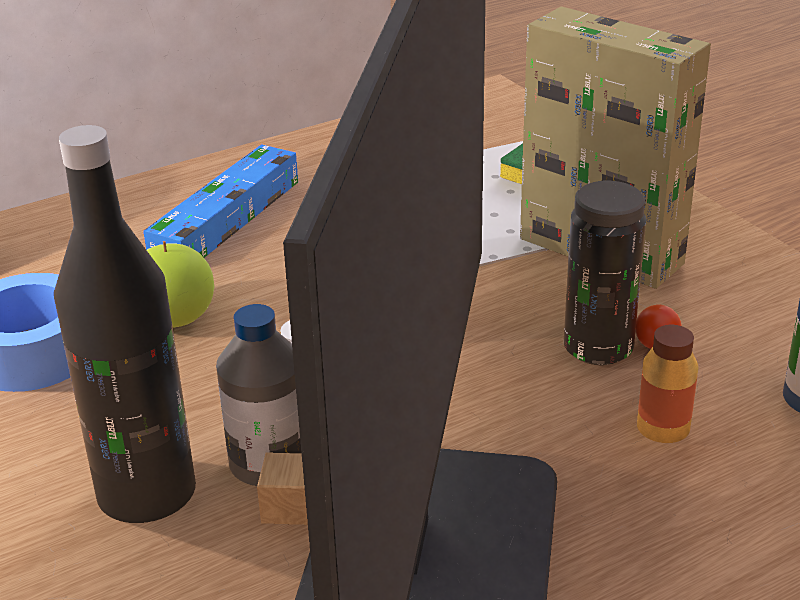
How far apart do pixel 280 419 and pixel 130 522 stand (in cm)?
13.6

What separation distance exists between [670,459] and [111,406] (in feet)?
1.408

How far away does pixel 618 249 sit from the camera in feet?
3.349

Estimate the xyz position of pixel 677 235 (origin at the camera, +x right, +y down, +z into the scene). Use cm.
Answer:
(25.9, -6.0, 118.1)

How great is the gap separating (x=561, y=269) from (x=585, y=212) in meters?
0.210

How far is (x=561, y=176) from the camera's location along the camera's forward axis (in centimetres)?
119.5

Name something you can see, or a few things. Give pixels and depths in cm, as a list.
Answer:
- box (611,127): 113.2 cm
- jar (604,272): 103.3 cm

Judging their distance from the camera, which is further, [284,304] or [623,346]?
[284,304]

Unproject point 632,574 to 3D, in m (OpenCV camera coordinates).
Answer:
(0.163, 0.193, 0.888)

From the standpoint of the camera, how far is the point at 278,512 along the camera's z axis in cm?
93.0

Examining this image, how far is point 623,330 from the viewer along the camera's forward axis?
1070mm

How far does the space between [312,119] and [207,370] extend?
2.702 feet

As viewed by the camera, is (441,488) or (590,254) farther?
(590,254)

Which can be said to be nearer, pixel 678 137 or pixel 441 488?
pixel 441 488

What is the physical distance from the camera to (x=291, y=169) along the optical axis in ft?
4.464

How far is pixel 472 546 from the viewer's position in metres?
0.901

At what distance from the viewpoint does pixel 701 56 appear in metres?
1.088

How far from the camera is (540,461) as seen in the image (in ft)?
3.198
